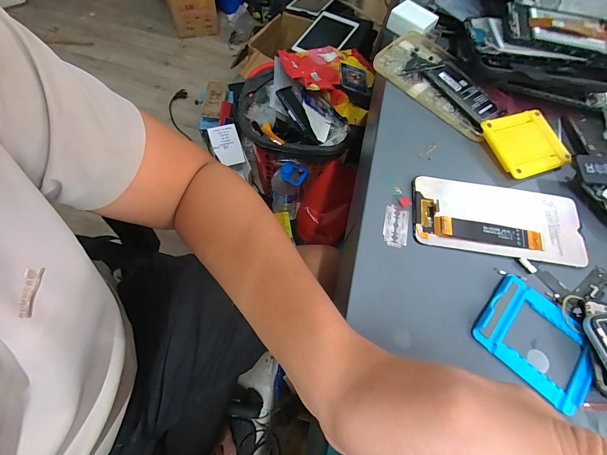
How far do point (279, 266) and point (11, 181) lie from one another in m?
0.170

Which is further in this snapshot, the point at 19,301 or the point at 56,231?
the point at 56,231

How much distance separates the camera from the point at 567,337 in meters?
0.234

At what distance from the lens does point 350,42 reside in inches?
43.27

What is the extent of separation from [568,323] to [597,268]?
69 mm

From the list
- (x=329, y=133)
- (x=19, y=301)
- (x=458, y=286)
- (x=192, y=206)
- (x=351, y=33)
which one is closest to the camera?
(x=19, y=301)

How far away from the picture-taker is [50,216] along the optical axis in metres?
0.201

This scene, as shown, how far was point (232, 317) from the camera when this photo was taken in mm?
440

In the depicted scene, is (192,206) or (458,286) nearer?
(458,286)

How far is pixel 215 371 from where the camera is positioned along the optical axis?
43.6 cm

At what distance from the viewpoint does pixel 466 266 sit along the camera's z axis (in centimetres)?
25.4

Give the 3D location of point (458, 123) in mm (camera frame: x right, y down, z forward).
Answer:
(171, -115, 321)

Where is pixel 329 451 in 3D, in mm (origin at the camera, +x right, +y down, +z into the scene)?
(16, 136, 177)

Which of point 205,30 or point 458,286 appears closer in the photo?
point 458,286

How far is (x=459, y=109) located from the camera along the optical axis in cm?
32.7

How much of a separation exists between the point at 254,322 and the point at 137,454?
1.018 ft

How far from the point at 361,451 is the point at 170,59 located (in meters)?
1.649

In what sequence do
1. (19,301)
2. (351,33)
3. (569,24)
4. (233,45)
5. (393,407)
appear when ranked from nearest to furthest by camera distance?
(393,407), (19,301), (569,24), (351,33), (233,45)

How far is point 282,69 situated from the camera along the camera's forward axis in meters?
0.850

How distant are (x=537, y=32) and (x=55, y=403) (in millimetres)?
586

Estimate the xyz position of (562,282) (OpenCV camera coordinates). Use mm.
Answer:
(227, 48, 255)

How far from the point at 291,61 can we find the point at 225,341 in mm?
761

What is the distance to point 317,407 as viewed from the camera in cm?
15.1
